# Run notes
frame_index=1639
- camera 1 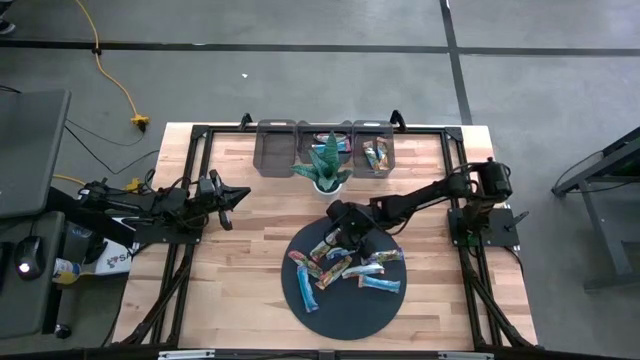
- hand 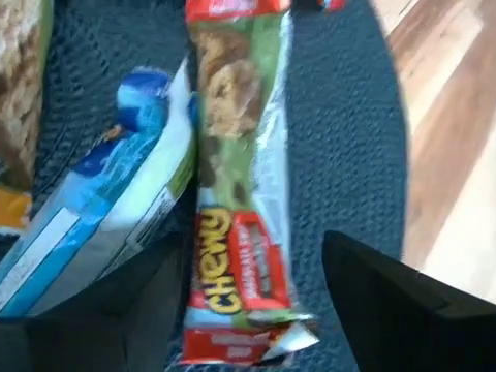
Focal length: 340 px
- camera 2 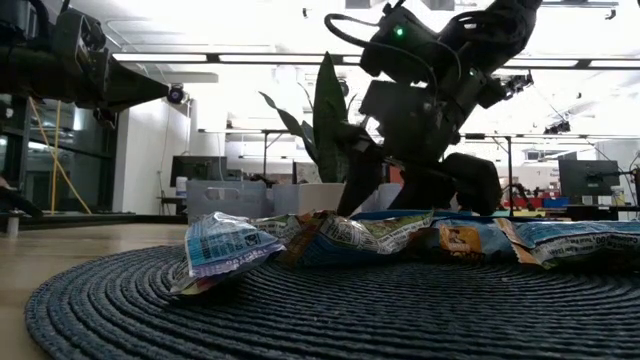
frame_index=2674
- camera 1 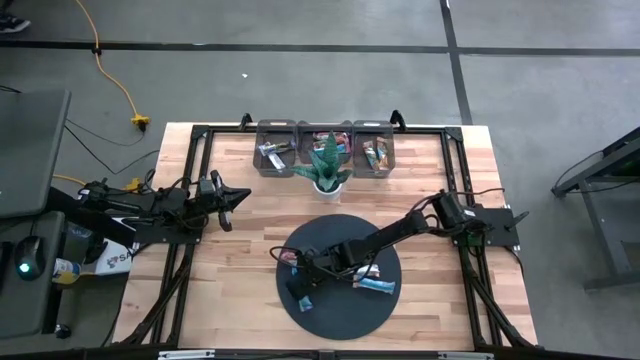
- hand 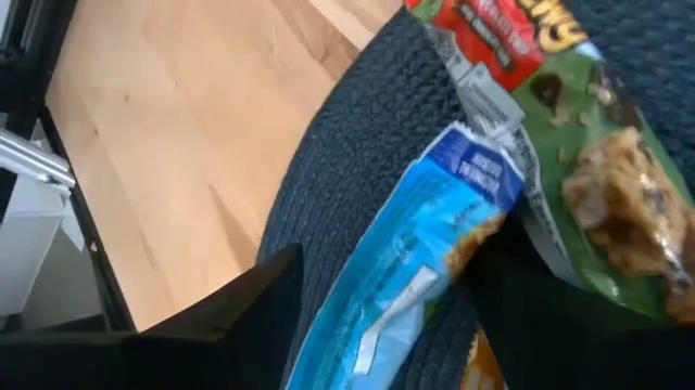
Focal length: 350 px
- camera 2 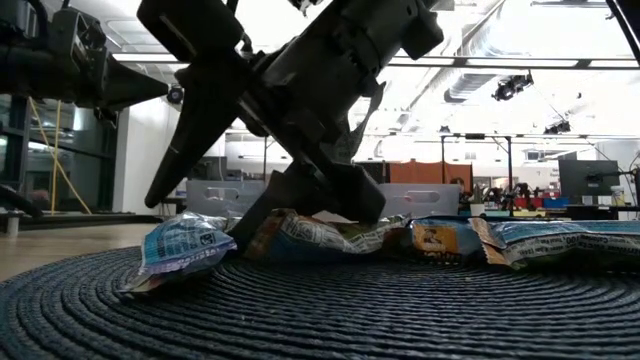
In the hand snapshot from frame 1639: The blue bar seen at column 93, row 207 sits 0.05 m from the gripper's fingertips.
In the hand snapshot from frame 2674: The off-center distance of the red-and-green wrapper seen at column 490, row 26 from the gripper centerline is 0.02 m right.
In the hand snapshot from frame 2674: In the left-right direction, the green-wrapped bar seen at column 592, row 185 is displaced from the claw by 0.04 m right.
